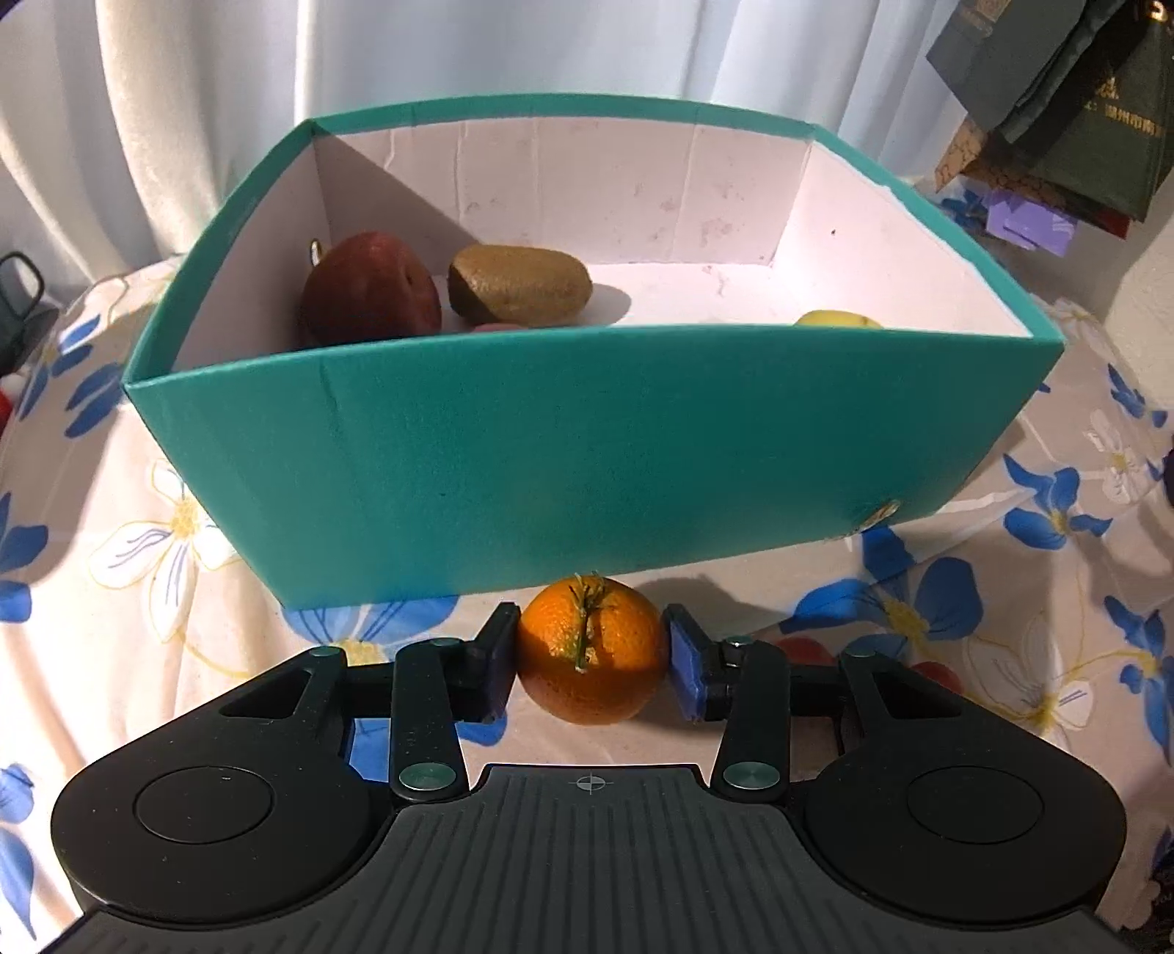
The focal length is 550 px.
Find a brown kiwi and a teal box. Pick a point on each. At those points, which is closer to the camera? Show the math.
Brown kiwi: at (522, 285), depth ≈ 24.0 cm
Teal box: at (588, 470), depth ≈ 13.6 cm
Compare the depths: 13.6 < 24.0
Closer to the camera: teal box
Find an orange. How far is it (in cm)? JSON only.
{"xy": [593, 650], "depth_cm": 11.7}
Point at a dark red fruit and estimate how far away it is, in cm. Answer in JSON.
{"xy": [371, 290], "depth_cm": 19.8}
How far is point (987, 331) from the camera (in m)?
0.176
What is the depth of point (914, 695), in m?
0.075
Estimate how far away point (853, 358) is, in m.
0.119
